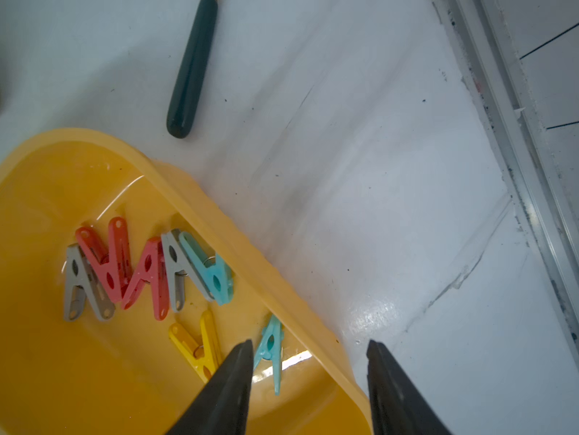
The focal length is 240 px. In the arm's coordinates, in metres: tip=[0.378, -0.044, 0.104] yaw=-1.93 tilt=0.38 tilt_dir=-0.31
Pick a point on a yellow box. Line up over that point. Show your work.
Yellow box: at (85, 375)
Going straight down, the gripper lands at: (315, 279)
Error right in the image ≈ -0.165 m
Error up in the image ≈ -0.064 m
Image right, in the arm's axes = (cos(yaw), sin(yaw)) = (cos(-1.93), sin(-1.93)) = (-0.352, -0.936)
Image up, in the arm's axes = (-sin(yaw), cos(yaw)) = (0.936, -0.352)
Move = error right * image right + error up * image up = -0.165 * (-0.352, -0.936) + (-0.064) * (0.936, -0.352) = (-0.002, 0.177) m
Target = tip + move = (0.378, -0.044) + (-0.002, 0.177) = (0.376, 0.133) m
Length of the move = sqrt((-0.002)^2 + 0.177^2) = 0.177 m
Lined up to begin with (within 0.02 m)? 0.177 >= 0.02, so no
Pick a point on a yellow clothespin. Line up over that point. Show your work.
Yellow clothespin: at (204, 357)
Going straight down, the gripper lands at: (315, 279)
Error right in the image ≈ -0.081 m
Error up in the image ≈ -0.054 m
Image right, in the arm's axes = (cos(yaw), sin(yaw)) = (cos(-1.93), sin(-1.93)) = (-0.352, -0.936)
Image up, in the arm's axes = (-sin(yaw), cos(yaw)) = (0.936, -0.352)
Move = error right * image right + error up * image up = -0.081 * (-0.352, -0.936) + (-0.054) * (0.936, -0.352) = (-0.022, 0.095) m
Target = tip + move = (0.378, -0.044) + (-0.022, 0.095) = (0.356, 0.051) m
Length of the move = sqrt((-0.022)^2 + 0.095^2) = 0.098 m
Lined up to begin with (within 0.02 m)? 0.098 >= 0.02, so no
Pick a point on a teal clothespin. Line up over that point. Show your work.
Teal clothespin: at (216, 274)
Going straight down, the gripper lands at: (315, 279)
Error right in the image ≈ -0.070 m
Error up in the image ≈ 0.006 m
Image right, in the arm's axes = (cos(yaw), sin(yaw)) = (cos(-1.93), sin(-1.93)) = (-0.352, -0.936)
Image up, in the arm's axes = (-sin(yaw), cos(yaw)) = (0.936, -0.352)
Move = error right * image right + error up * image up = -0.070 * (-0.352, -0.936) + 0.006 * (0.936, -0.352) = (0.030, 0.063) m
Target = tip + move = (0.378, -0.044) + (0.030, 0.063) = (0.408, 0.019) m
Length of the move = sqrt(0.030^2 + 0.063^2) = 0.070 m
Lined up to begin with (within 0.02 m)? 0.070 >= 0.02, so no
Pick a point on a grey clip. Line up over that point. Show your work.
Grey clip: at (83, 286)
Going straight down, the gripper lands at: (315, 279)
Error right in the image ≈ -0.166 m
Error up in the image ≈ -0.004 m
Image right, in the arm's axes = (cos(yaw), sin(yaw)) = (cos(-1.93), sin(-1.93)) = (-0.352, -0.936)
Image up, in the arm's axes = (-sin(yaw), cos(yaw)) = (0.936, -0.352)
Move = error right * image right + error up * image up = -0.166 * (-0.352, -0.936) + (-0.004) * (0.936, -0.352) = (0.055, 0.157) m
Target = tip + move = (0.378, -0.044) + (0.055, 0.157) = (0.433, 0.113) m
Length of the move = sqrt(0.055^2 + 0.157^2) = 0.166 m
Lined up to begin with (within 0.02 m)? 0.166 >= 0.02, so no
